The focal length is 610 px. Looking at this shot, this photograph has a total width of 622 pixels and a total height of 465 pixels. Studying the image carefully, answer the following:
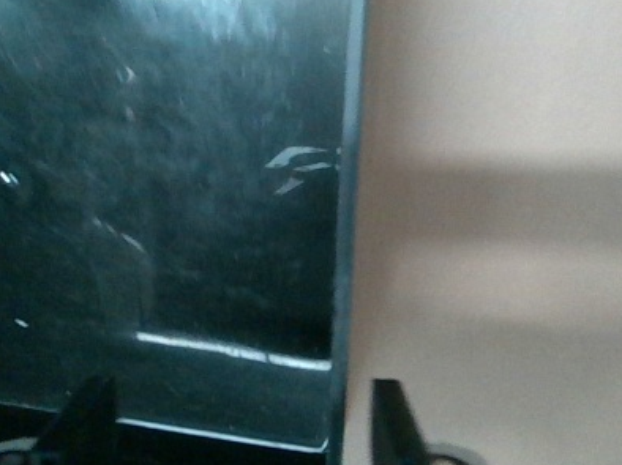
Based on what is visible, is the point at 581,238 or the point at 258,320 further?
the point at 258,320

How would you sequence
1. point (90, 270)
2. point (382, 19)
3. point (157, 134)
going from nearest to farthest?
point (382, 19), point (157, 134), point (90, 270)

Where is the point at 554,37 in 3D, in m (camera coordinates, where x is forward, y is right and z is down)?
(0.218, 0.088, -0.071)

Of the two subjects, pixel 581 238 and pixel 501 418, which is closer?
pixel 581 238

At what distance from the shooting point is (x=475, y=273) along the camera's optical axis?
0.246 metres

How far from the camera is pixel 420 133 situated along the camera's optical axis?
235mm

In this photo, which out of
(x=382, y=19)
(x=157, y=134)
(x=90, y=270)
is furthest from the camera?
(x=90, y=270)

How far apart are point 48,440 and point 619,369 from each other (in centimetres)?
21.0

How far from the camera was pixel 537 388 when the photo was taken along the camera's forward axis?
0.254m

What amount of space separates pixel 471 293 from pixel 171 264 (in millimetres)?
125

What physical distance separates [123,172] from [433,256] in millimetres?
132

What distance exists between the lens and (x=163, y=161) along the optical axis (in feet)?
0.820

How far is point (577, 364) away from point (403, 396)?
13.3cm

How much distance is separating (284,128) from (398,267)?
72 mm

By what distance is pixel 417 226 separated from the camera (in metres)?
0.245

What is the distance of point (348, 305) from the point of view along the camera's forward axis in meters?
0.133

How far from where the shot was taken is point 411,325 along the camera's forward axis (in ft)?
0.840

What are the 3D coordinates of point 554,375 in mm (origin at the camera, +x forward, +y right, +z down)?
(251, 97, 57)

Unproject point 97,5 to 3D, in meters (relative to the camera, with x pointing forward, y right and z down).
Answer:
(0.236, -0.086, -0.091)

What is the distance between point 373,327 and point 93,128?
14.4cm

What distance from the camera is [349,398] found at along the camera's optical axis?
0.884ft

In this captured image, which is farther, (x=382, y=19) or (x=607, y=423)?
(x=607, y=423)

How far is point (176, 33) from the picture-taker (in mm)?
234
